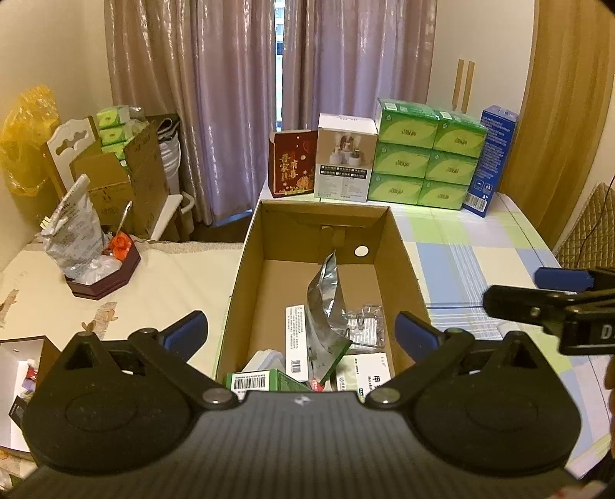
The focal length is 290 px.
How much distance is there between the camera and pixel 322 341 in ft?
1.115

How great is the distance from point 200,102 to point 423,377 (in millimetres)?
1657

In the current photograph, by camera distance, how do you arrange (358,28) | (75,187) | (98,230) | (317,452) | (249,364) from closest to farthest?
(317,452) → (249,364) → (75,187) → (98,230) → (358,28)

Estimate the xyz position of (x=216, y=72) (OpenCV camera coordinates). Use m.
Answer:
(-0.458, -0.914, 1.286)

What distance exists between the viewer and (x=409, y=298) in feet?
1.113

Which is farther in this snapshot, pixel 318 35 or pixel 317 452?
pixel 318 35

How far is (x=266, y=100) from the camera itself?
1413 mm

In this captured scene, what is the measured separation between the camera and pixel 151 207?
110.2 centimetres

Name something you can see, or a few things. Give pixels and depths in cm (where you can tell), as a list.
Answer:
- white medicine box (365, 374): 33.2 cm
- dark hexagonal tray (105, 282): 75.5 cm
- open cardboard box (246, 268)
- long white carton (296, 338): 35.1 cm
- red box (293, 164): 63.8 cm
- silver foil pouch (325, 303): 36.9 cm

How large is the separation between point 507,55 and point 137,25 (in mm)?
1793

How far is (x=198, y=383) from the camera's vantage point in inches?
2.51

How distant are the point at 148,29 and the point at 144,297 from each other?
57.18 inches

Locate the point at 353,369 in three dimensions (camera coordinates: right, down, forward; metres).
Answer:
(0.066, 0.163, 0.339)

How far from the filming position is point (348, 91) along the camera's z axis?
4.461ft

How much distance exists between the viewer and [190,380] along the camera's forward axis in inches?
2.55

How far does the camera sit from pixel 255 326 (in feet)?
1.361

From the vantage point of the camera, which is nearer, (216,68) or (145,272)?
(145,272)

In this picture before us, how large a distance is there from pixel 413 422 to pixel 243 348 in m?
0.331
